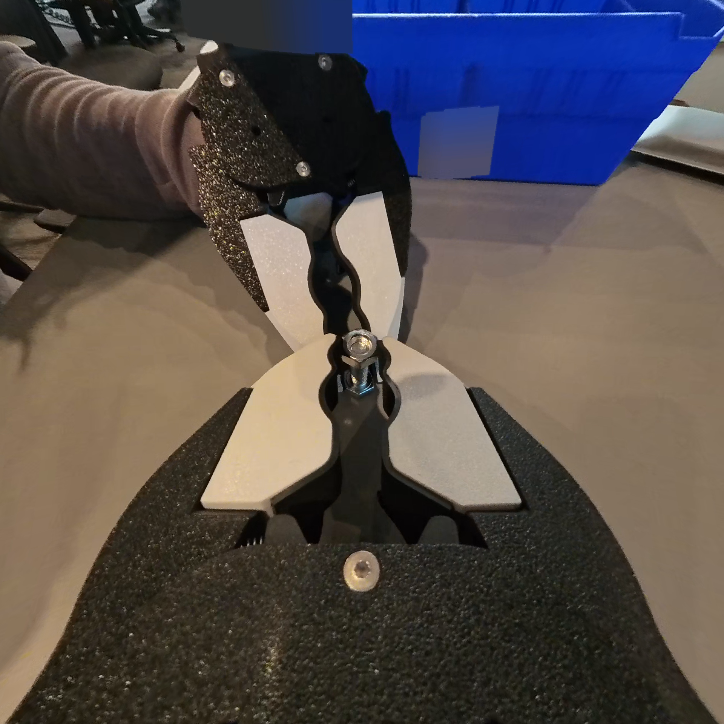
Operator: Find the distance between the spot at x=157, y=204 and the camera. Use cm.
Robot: I'd say 23.3 centimetres.
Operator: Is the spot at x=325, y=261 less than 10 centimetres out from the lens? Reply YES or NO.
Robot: NO
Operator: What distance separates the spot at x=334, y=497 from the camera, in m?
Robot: Around 0.075 metres.
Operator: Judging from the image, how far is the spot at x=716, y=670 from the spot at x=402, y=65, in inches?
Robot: I'd say 13.5 inches.
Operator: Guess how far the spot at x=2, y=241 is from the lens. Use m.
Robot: The camera is 1.390 metres from the spot at x=2, y=241.
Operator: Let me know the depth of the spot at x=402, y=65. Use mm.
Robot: Its depth is about 206 millimetres.
